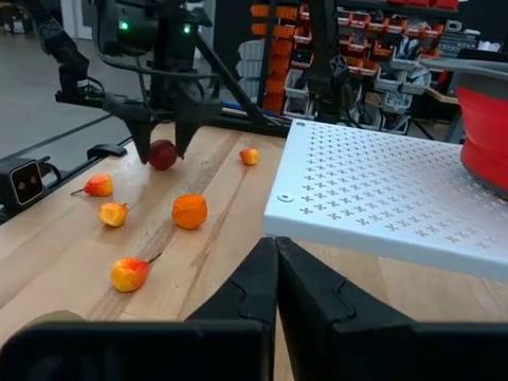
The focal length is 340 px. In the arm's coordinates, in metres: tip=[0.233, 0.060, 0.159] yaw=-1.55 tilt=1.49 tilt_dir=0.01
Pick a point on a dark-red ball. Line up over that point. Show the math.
Dark-red ball: at (164, 149)
Going straight down, the gripper lands: below the image
Gap right in the image ~ -0.117 m
Gap up in the image ~ 0.419 m
Image right, in the arm's axes = (cos(yaw), sin(yaw)) = (cos(-1.55), sin(-1.55)) = (0.021, -1.000)
Image up, in the arm's axes = (-sin(yaw), cos(yaw)) = (1.000, 0.021)
Move = gap right * image right + gap up * image up = -0.117 * (0.021, -1.000) + 0.419 * (1.000, 0.021) = (0.417, 0.126) m
New position = tip + move = (0.233, 0.060) + (0.417, 0.126) = (0.650, 0.186) m
Distance to move = sqrt(0.417**2 + 0.126**2) = 0.436 m
Already lined up (within 0.02 m)? 0.436 >= 0.02, so no
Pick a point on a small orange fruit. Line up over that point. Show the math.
Small orange fruit: at (189, 206)
Going straight down, the gripper lands: below the image
Gap right in the image ~ -0.057 m
Gap up in the image ~ 0.258 m
Image right, in the arm's axes = (cos(yaw), sin(yaw)) = (cos(-1.55), sin(-1.55)) = (0.021, -1.000)
Image up, in the arm's axes = (-sin(yaw), cos(yaw)) = (1.000, 0.021)
Move = gap right * image right + gap up * image up = -0.057 * (0.021, -1.000) + 0.258 * (1.000, 0.021) = (0.257, 0.062) m
New position = tip + move = (0.233, 0.060) + (0.257, 0.062) = (0.490, 0.122) m
Distance to move = sqrt(0.257**2 + 0.062**2) = 0.264 m
Already lined up (within 0.02 m)? 0.264 >= 0.02, so no
